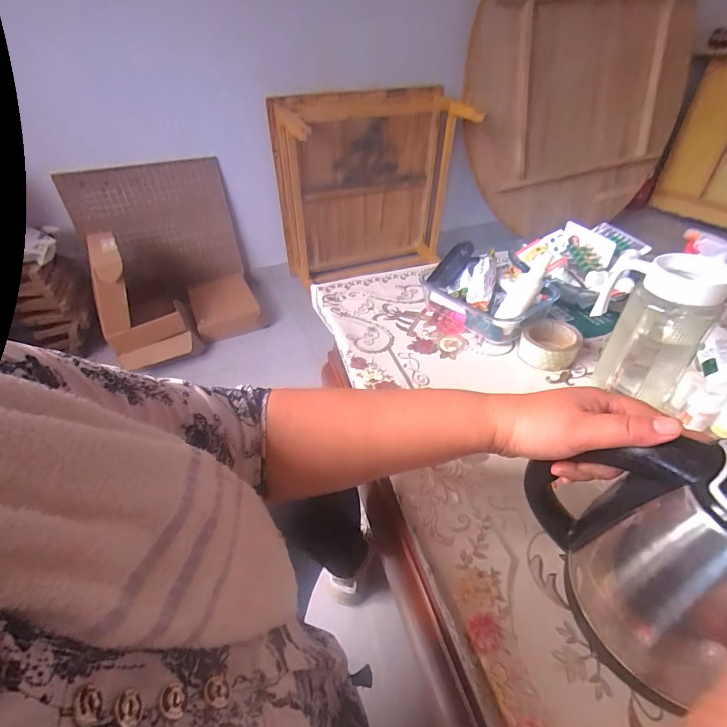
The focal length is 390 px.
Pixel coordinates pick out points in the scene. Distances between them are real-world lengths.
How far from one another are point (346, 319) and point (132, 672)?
598 mm

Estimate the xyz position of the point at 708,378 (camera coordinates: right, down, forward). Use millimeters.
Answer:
(413, 18, 461)

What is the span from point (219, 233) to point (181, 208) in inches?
7.09

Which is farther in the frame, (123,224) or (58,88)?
(123,224)

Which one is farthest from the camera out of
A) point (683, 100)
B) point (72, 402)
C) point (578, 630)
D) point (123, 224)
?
point (683, 100)

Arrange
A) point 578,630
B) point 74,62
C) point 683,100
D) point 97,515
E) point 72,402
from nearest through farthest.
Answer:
point 97,515 < point 72,402 < point 578,630 < point 74,62 < point 683,100

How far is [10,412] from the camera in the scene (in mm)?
178

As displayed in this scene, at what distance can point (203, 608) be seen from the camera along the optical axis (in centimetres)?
20.1

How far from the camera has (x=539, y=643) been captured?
0.328 metres

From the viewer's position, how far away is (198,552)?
214mm

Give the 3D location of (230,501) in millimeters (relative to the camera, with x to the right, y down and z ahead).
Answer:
(-87, 90, 252)

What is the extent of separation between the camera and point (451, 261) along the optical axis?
734 millimetres

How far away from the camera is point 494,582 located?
14.46 inches

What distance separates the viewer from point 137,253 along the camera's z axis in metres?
1.587

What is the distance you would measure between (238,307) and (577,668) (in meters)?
1.538

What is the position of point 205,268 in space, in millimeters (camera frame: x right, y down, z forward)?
(-711, -430, 1737)

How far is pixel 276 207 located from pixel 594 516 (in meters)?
1.729

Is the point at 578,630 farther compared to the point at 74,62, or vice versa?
the point at 74,62

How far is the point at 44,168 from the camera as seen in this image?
1.343 meters

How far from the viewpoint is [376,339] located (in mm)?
679

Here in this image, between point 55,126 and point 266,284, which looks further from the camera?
point 266,284

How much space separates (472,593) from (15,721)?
1.088ft

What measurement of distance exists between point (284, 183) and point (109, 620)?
175.4 cm
